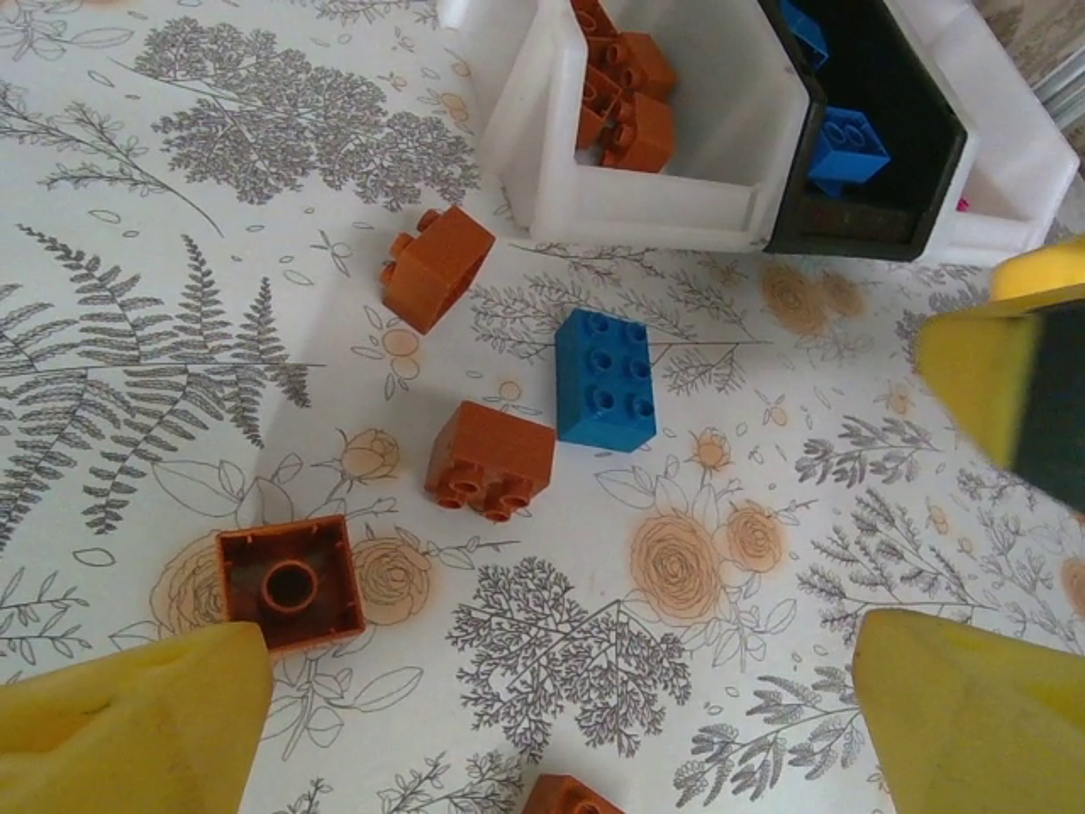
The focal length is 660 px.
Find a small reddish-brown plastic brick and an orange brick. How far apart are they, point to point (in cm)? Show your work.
Small reddish-brown plastic brick: at (434, 267), depth ≈ 21.5 cm
Orange brick: at (638, 144), depth ≈ 29.3 cm
Offset across the image ≈ 10.5 cm
Depth offset = 29.3 − 21.5 = 7.8 cm
Straight-line distance = √(offset across the image² + depth offset²) = √(10.5² + 7.8²) = 13.1 cm
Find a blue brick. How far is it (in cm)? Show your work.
Location: (604, 368)
Opposite edges: (604, 315), (607, 447)
Apparent size = √((607 − 604)² + (447 − 315)²) = 132 px
Physical size ≈ 5.0 cm
Distance from the camera = focal length × physical size ÷ apparent size = 660 × 5.0 ÷ 132 = 25.0 cm
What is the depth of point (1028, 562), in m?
0.335
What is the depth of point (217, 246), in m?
0.220
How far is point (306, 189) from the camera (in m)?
0.245
